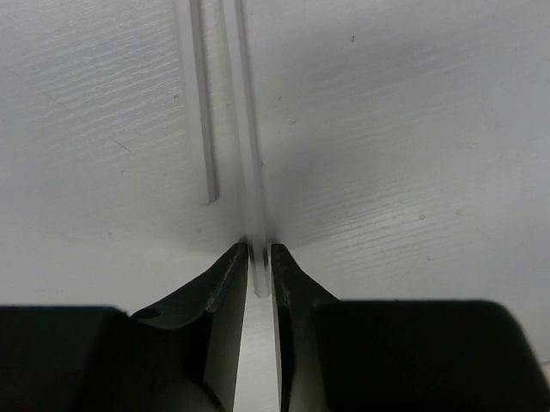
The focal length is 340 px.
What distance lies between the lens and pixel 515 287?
181 mm

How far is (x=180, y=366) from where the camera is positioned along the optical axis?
0.176ft

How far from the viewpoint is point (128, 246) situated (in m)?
0.141

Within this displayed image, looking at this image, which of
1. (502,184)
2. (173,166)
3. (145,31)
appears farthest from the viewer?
(502,184)

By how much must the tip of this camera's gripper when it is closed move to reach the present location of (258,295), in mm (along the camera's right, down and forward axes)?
(-1, 24, 12)

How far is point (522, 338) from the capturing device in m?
0.033

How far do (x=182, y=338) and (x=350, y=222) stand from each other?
112mm

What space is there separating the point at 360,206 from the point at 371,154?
2.3 cm

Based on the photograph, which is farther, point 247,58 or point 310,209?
point 310,209

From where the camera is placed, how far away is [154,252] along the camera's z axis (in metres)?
0.144

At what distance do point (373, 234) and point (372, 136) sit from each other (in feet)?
0.152

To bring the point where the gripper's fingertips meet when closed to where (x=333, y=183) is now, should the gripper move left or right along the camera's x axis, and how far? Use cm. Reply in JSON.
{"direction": "right", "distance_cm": 3.1}

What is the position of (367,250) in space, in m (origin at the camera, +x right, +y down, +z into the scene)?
(0.044, 0.018, 0.156)

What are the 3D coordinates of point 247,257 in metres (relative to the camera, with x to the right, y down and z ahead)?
(-0.010, 0.020, 0.148)

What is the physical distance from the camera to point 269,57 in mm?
110

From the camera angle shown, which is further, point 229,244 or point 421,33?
point 229,244

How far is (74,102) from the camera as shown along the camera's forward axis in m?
0.110

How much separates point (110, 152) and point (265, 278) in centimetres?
8.4

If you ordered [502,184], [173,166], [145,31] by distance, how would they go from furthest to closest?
[502,184] → [173,166] → [145,31]

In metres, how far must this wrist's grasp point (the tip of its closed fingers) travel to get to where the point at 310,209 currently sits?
0.029

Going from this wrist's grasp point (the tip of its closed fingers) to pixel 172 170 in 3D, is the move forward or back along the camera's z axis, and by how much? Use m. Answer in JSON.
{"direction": "back", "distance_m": 0.024}

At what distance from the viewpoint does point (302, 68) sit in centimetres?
11.3

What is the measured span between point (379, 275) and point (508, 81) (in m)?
0.096

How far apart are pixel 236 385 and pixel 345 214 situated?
0.126m

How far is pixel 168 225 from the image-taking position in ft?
0.451

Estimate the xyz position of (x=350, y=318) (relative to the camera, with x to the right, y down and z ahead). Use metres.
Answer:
(0.008, 0.011, 0.033)

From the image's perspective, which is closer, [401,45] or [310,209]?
[401,45]
